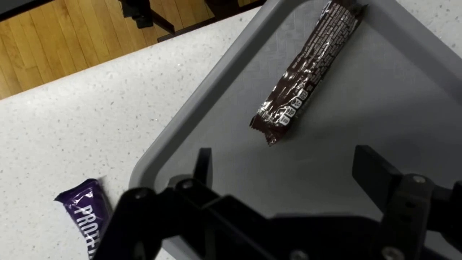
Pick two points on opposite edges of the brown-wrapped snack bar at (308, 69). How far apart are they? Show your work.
Physical size ≈ 2.8 cm
Edges: (294, 59), (322, 78)
Size in the image = √((322 − 294)² + (78 − 59)²) = 34 px
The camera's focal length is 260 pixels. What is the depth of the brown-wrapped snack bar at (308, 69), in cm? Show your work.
Distance = focal length × physical size / size in the image = 260 × 2.8 / 34 = 21.4 cm
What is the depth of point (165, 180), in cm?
27.2
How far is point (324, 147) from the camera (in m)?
0.249
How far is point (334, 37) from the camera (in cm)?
20.6
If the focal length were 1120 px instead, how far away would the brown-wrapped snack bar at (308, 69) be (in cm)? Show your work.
Distance = focal length × physical size / size in the image = 1120 × 2.8 / 34 = 92.2 cm
